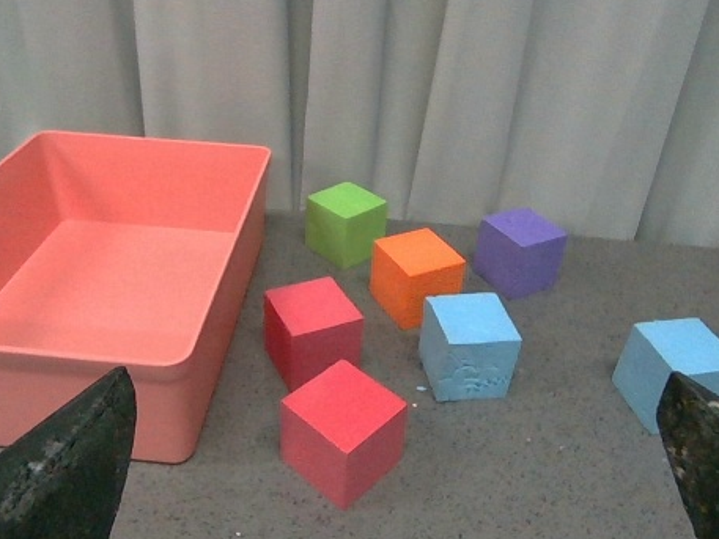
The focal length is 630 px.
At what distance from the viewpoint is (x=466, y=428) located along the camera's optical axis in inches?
18.65

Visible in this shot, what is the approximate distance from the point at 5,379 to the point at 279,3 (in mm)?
430

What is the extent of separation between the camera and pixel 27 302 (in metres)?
0.55

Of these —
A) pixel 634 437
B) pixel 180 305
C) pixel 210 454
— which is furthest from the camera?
pixel 180 305

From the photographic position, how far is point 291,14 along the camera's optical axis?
63.6cm

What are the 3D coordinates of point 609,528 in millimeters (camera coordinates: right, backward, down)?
(161, -408, 168)

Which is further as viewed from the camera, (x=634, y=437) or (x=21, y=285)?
(x=21, y=285)

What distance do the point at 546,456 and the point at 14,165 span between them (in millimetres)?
527

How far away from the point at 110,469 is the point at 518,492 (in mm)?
388

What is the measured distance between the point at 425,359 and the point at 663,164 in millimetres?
387

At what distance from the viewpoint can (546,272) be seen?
24.49 inches

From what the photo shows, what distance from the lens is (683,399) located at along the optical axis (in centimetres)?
9.5

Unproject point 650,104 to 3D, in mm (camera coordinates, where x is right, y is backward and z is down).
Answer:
(292, -641, -166)

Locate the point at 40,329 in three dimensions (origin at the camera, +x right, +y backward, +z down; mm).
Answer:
(-272, -521, 51)

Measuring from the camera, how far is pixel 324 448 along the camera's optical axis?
383 millimetres

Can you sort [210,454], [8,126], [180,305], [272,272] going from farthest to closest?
[8,126] > [272,272] > [180,305] > [210,454]

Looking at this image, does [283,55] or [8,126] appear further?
[8,126]

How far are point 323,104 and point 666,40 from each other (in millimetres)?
334

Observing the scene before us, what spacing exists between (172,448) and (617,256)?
525mm

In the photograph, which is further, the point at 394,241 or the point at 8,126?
the point at 8,126

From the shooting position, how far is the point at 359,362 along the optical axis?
50.5 centimetres

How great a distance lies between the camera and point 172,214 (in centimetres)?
66.7

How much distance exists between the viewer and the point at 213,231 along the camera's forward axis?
0.68m
